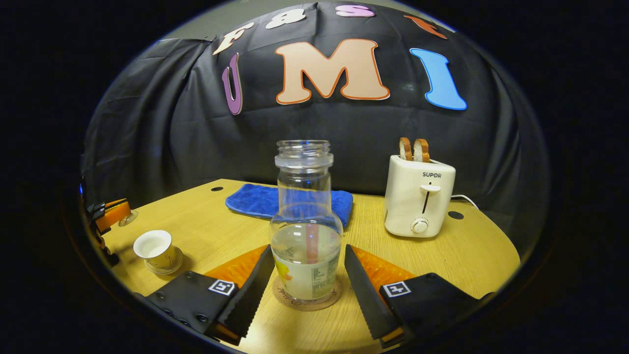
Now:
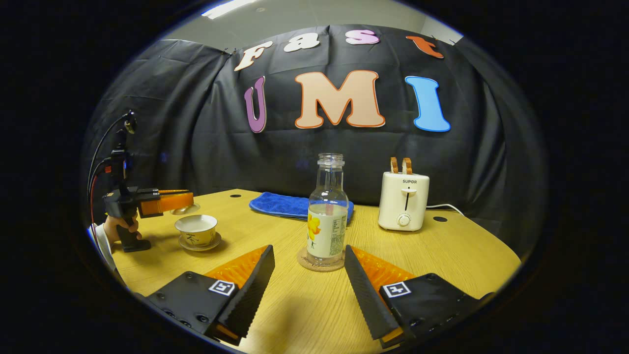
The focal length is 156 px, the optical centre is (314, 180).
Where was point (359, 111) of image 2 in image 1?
[357, 81]
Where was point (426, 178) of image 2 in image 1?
[451, 169]
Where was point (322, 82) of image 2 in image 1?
[308, 51]
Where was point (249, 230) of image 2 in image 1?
[220, 242]
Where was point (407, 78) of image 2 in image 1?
[412, 50]
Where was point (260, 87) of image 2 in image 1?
[234, 64]
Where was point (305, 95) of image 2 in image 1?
[288, 67]
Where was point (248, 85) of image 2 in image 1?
[225, 66]
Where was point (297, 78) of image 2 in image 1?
[277, 50]
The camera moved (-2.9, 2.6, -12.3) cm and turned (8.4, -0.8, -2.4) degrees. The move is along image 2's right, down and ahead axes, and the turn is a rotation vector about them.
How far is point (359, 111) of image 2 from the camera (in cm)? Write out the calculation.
In image 1: (357, 81)
Lens distortion: too large to triangulate
Depth ~ 56.5 cm
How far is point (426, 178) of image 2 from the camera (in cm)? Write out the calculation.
In image 1: (451, 169)
Lens distortion: too large to triangulate
Depth ~ 31.9 cm
